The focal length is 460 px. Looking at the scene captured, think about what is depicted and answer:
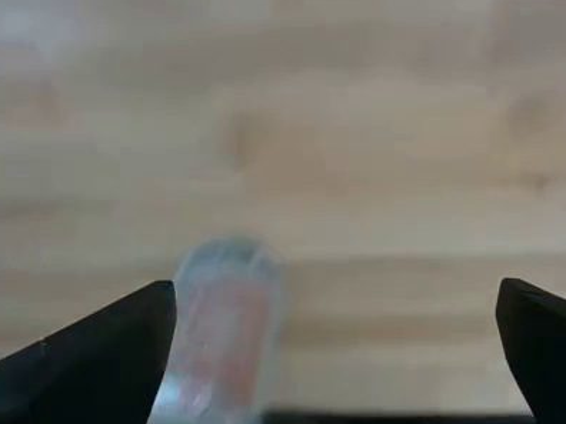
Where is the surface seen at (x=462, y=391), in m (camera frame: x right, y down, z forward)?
(0.126, 0.126, 0.314)

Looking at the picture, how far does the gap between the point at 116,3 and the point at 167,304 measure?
0.550 feet

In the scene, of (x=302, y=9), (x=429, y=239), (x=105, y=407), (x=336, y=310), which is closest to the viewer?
(x=105, y=407)

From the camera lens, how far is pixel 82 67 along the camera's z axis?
23.1 centimetres

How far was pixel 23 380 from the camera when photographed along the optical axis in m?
0.062

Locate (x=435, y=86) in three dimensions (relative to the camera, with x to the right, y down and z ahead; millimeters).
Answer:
(71, -59, 215)

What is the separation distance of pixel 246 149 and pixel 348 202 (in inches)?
2.40

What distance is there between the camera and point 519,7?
0.640 feet

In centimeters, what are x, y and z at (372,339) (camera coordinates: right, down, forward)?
(5.9, 8.3, 29.9)

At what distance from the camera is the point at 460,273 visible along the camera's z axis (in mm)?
265

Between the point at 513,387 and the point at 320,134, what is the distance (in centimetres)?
22.4

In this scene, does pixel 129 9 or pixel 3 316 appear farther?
pixel 3 316

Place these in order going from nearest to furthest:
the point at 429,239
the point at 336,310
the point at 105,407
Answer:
1. the point at 105,407
2. the point at 429,239
3. the point at 336,310

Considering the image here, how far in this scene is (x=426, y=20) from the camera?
20.2 centimetres

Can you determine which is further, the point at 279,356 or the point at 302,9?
the point at 279,356

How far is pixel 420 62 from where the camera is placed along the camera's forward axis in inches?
8.29

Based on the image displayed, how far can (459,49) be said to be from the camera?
206mm

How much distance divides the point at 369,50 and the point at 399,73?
1.8 centimetres

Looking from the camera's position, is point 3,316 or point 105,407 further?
point 3,316

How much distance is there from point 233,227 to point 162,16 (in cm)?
11.4

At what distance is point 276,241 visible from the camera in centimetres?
26.8

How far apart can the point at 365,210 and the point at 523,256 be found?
0.094m

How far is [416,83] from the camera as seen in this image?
0.707 ft
